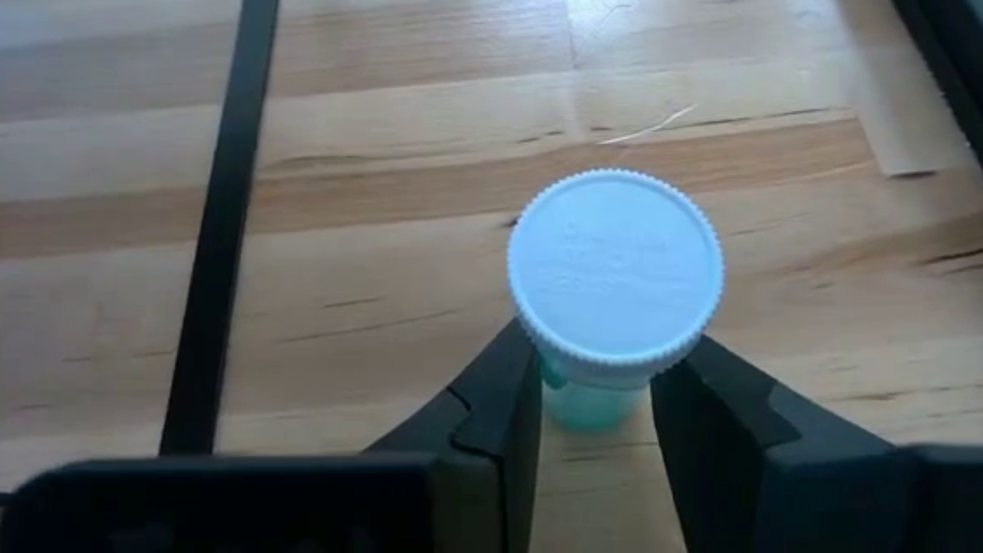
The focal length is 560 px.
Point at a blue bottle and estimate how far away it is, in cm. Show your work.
Location: (612, 292)
Edge pixels: (520, 324), (722, 261)
Apparent span = sqrt((722 - 520)^2 + (324 - 261)^2) = 212 px
Physical span ≈ 2.5 cm
Distance = focal length * physical span / apparent span = 560 * 2.5 / 212 = 6.6 cm
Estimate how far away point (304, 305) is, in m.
0.135
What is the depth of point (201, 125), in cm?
16.0
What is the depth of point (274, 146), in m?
0.156
